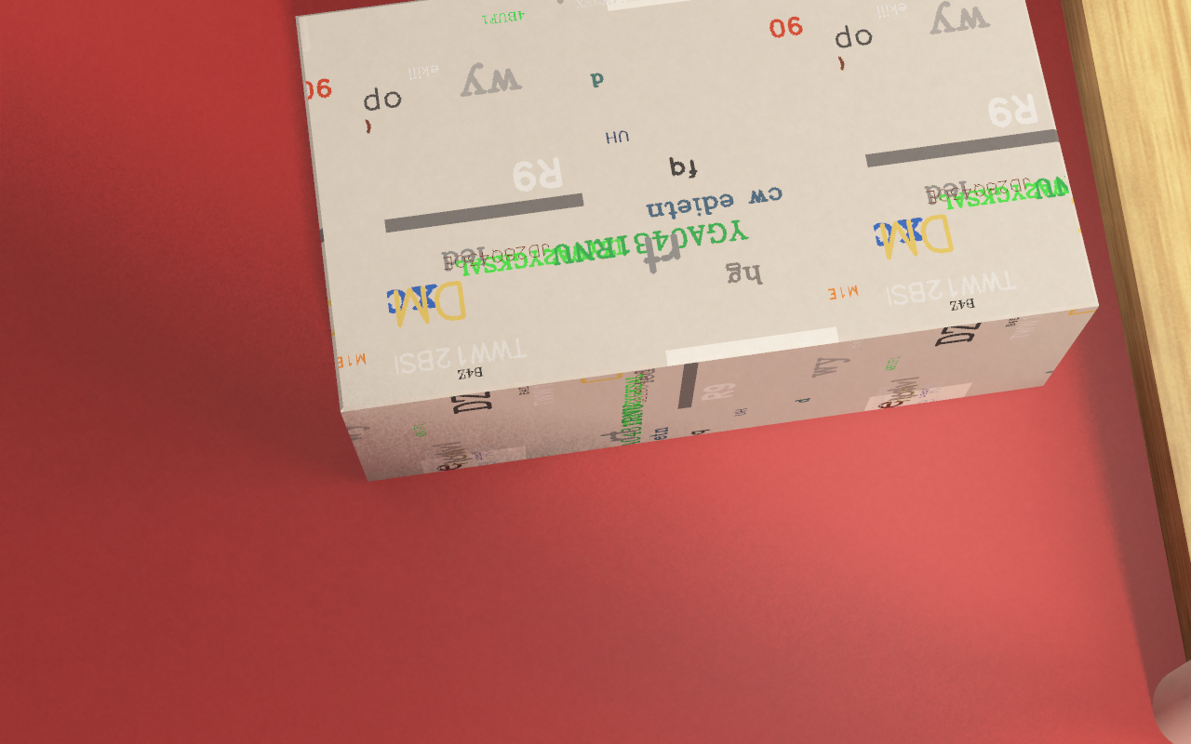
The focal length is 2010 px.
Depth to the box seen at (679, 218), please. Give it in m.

0.451 metres

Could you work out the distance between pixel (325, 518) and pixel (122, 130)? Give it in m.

0.119 metres

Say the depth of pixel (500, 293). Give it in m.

0.445 metres

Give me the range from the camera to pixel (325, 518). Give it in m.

0.490 metres

